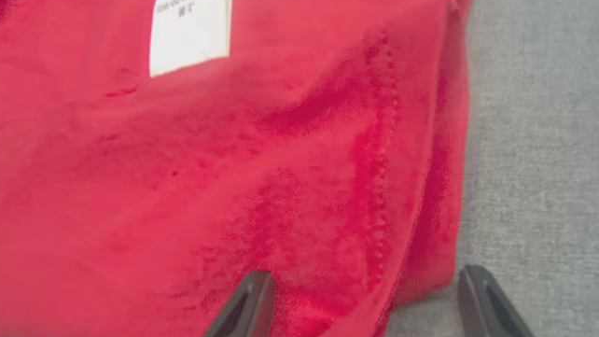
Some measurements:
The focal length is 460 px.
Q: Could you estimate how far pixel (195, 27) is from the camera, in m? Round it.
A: ~0.15 m.
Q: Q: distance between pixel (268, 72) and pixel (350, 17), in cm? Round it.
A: ~5 cm.
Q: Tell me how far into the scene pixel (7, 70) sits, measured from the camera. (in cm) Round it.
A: ~22 cm.
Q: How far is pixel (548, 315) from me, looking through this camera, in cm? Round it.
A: ~9 cm.
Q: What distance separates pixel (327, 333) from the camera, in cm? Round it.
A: ~10 cm.
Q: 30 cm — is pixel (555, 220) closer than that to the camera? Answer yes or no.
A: Yes.
